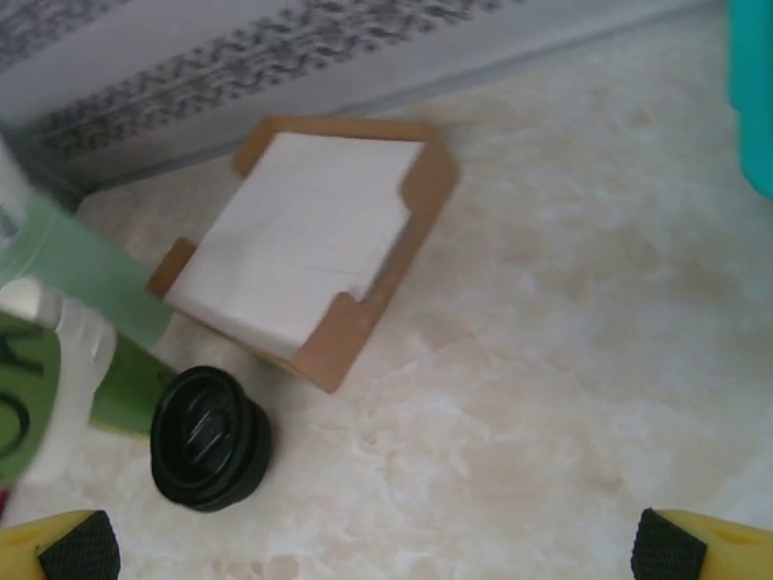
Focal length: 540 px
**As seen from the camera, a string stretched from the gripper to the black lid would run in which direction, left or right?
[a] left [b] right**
[a]

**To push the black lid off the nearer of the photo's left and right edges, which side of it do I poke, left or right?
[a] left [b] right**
[b]

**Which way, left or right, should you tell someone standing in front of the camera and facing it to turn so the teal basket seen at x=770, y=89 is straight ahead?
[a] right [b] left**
[b]

